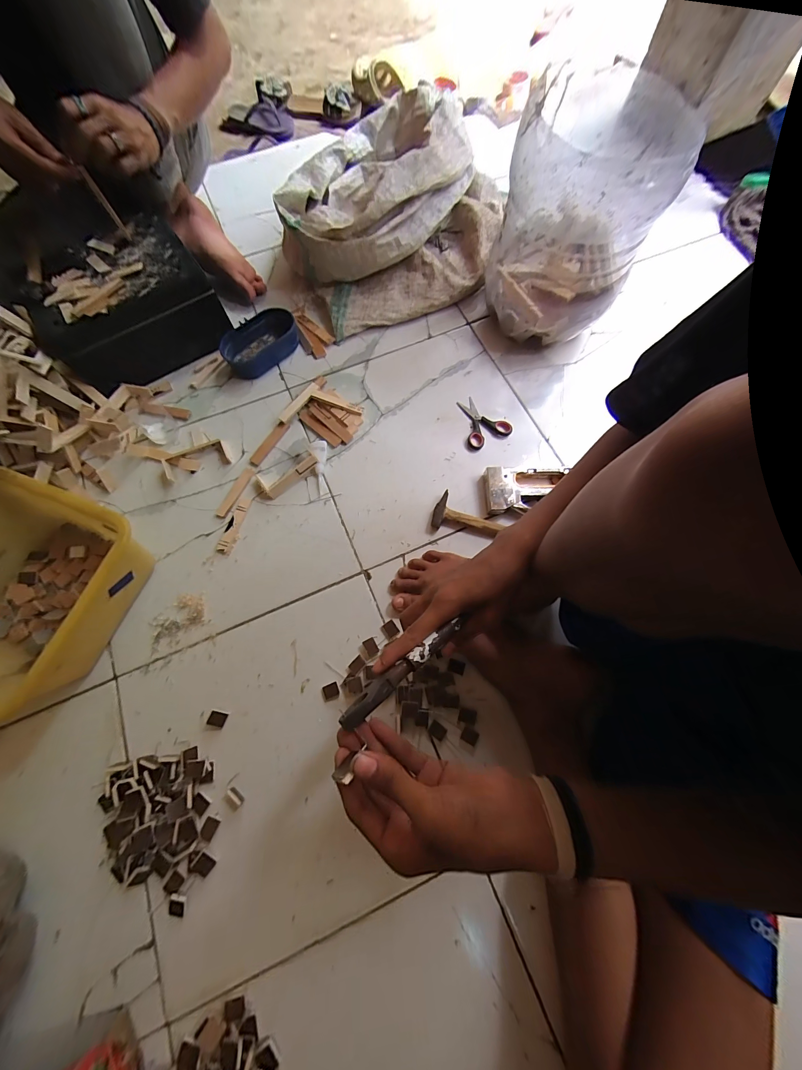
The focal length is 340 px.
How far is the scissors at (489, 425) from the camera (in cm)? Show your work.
Opposite edges: (459, 402), (475, 451)
Real size parallel to the image plane: about 9.7 cm
Apparent size = sqrt((475 - 459)^2 + (451 - 402)^2) = 52 px
Distance = focal length * real size / apparent size = 340 * 9.7 / 52 = 63.4 cm
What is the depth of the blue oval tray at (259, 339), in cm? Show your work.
Opposite edges: (225, 362), (294, 318)
Real size parallel to the image plane: about 15.9 cm
Apparent size = sqrt((294 - 225)^2 + (362 - 318)^2) = 82 px
Distance = focal length * real size / apparent size = 340 * 15.9 / 82 = 65.9 cm
